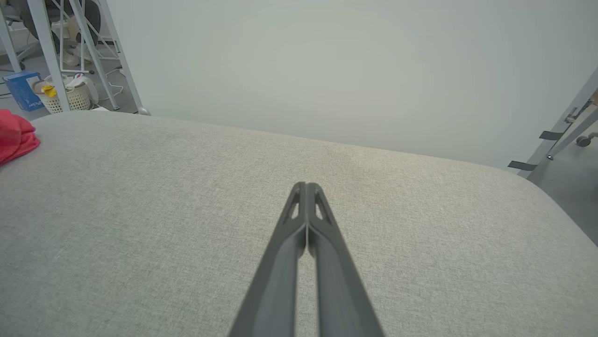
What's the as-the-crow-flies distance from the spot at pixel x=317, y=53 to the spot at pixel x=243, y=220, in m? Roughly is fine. 0.41 m.
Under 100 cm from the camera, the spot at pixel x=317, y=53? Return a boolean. True
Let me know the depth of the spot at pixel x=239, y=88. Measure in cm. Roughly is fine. 61 cm.
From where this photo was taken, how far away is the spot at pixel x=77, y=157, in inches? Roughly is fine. 13 in.
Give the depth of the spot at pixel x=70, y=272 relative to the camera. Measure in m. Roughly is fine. 0.20 m.
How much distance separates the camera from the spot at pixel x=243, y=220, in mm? 257 mm.
